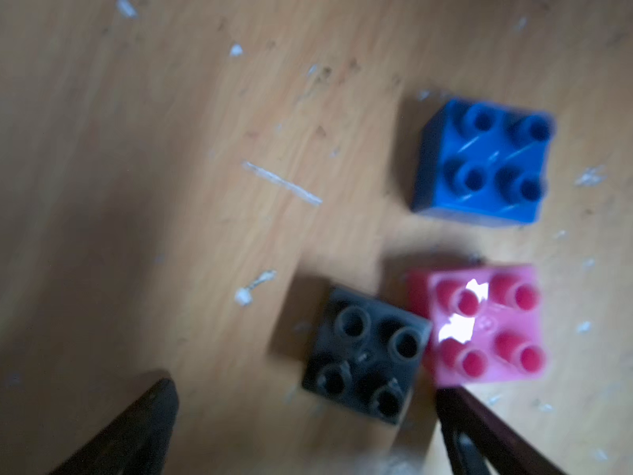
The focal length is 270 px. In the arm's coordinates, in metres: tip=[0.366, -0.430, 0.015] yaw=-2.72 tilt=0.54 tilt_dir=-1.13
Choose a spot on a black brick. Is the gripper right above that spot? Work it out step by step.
Black brick: at (363, 353)
Spot straight below the gripper: (300, 390)
Offset right in the picture ≈ 0.019 m
Offset up in the picture ≈ 0.018 m
Picture right, in the arm's axes = (cos(yaw), sin(yaw)) = (cos(-2.72), sin(-2.72)) = (-0.912, -0.409)
Picture up, in the arm's axes = (-sin(yaw), cos(yaw)) = (0.409, -0.912)
Move = offset right × picture right + offset up × picture up = 0.019 × (-0.912, -0.409) + 0.018 × (0.409, -0.912) = (-0.010, -0.024) m
Goal = tip + move = (0.366, -0.430) + (-0.010, -0.024) = (0.356, -0.454) m
Distance to move = √((-0.010)² + (-0.024)²) = 0.026 m
Lined up (within 0.02 m)? 0.026 ≥ 0.02, so no
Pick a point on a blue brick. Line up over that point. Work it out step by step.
Blue brick: at (482, 160)
Spot straight below the gripper: (300, 390)
Offset right in the picture ≈ 0.055 m
Offset up in the picture ≈ 0.072 m
Picture right, in the arm's axes = (cos(yaw), sin(yaw)) = (cos(-2.72), sin(-2.72)) = (-0.912, -0.409)
Picture up, in the arm's axes = (-sin(yaw), cos(yaw)) = (0.409, -0.912)
Move = offset right × picture right + offset up × picture up = 0.055 × (-0.912, -0.409) + 0.072 × (0.409, -0.912) = (-0.021, -0.088) m
Goal = tip + move = (0.366, -0.430) + (-0.021, -0.088) = (0.345, -0.518) m
Distance to move = √((-0.021)² + (-0.088)²) = 0.090 m
Lined up already (within 0.02 m)? 0.090 ≥ 0.02, so no
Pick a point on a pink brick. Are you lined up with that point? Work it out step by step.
Pink brick: at (487, 325)
Spot straight below the gripper: (300, 390)
Offset right in the picture ≈ 0.056 m
Offset up in the picture ≈ 0.025 m
Picture right, in the arm's axes = (cos(yaw), sin(yaw)) = (cos(-2.72), sin(-2.72)) = (-0.912, -0.409)
Picture up, in the arm's axes = (-sin(yaw), cos(yaw)) = (0.409, -0.912)
Move = offset right × picture right + offset up × picture up = 0.056 × (-0.912, -0.409) + 0.025 × (0.409, -0.912) = (-0.041, -0.046) m
Goal = tip + move = (0.366, -0.430) + (-0.041, -0.046) = (0.325, -0.476) m
Distance to move = √((-0.041)² + (-0.046)²) = 0.062 m
Lined up (within 0.02 m)? 0.062 ≥ 0.02, so no
